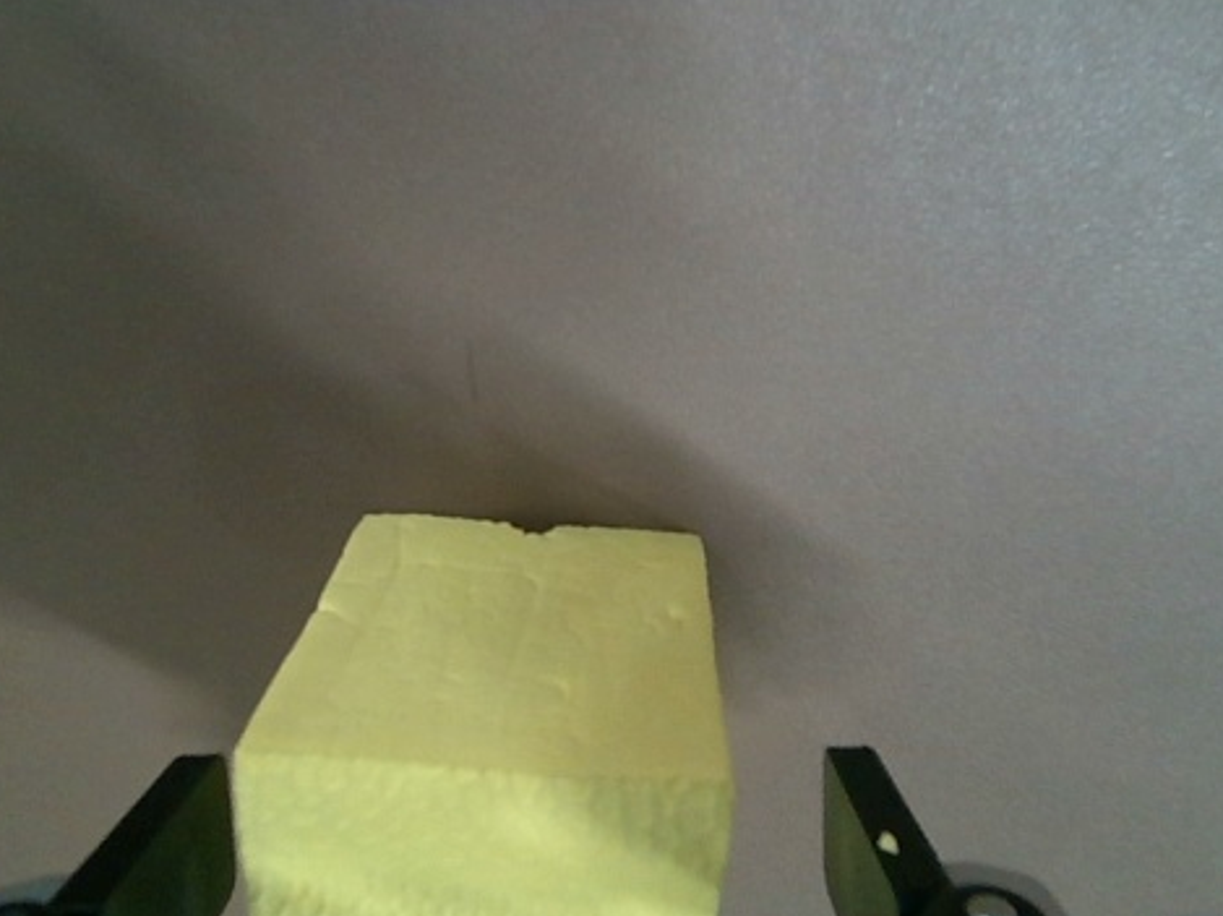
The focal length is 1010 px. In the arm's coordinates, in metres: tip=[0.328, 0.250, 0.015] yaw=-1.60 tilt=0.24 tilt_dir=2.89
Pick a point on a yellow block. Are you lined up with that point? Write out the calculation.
Yellow block: at (488, 794)
Going straight down, the gripper lands at: (528, 763)
Offset right in the picture: about 0.001 m
Offset up in the picture: about 0.030 m, ignoring height (the point only appears below the landing spot because of the viewpoint)
Picture right, in the arm's axes = (cos(yaw), sin(yaw)) = (cos(-1.60), sin(-1.60)) = (-0.029, -1.000)
Picture up, in the arm's axes = (-sin(yaw), cos(yaw)) = (1.000, -0.029)
Move = offset right * picture right + offset up * picture up = 0.001 * (-0.029, -1.000) + 0.030 * (1.000, -0.029) = (0.030, -0.002) m
Target = tip + move = (0.328, 0.250) + (0.030, -0.002) = (0.358, 0.248) m
Distance to move = sqrt(0.030^2 + (-0.002)^2) = 0.030 m
Lined up (within 0.02 m)? 0.030 >= 0.02, so no
